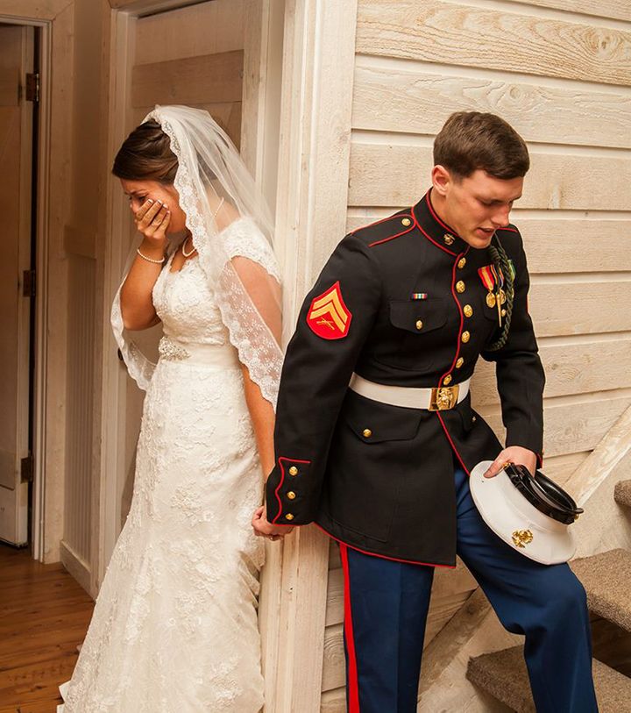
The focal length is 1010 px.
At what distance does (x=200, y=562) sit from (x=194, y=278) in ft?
2.23

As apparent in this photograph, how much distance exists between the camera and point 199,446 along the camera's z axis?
2412mm

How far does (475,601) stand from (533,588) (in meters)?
0.54

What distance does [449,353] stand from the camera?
214 centimetres

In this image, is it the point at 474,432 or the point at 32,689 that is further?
the point at 32,689

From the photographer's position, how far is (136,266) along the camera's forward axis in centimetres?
253

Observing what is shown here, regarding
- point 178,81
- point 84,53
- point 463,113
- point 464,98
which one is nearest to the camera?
point 463,113

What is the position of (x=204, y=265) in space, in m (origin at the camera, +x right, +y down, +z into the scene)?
(-0.26, -0.21, 2.34)

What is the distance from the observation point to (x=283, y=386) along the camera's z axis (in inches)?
82.4

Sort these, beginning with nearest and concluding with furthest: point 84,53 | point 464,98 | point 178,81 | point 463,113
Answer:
point 463,113 → point 464,98 → point 178,81 → point 84,53

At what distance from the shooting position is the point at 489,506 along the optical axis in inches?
81.4

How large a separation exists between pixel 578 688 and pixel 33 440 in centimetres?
260

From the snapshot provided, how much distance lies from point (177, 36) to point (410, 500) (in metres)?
1.58

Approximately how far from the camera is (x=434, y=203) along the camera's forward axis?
2.09 metres

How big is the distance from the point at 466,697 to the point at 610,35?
1.73 meters

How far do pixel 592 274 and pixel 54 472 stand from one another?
2292 millimetres

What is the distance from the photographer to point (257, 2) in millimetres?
2389

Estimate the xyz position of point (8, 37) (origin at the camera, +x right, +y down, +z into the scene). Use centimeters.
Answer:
(-116, -121, 382)

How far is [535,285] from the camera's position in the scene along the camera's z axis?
2.61 meters

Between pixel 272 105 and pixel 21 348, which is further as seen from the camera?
pixel 21 348

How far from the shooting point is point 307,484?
2.12 meters

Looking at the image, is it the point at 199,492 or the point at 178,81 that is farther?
the point at 178,81

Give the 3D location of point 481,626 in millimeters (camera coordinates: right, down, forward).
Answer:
(421, 684, 2553)
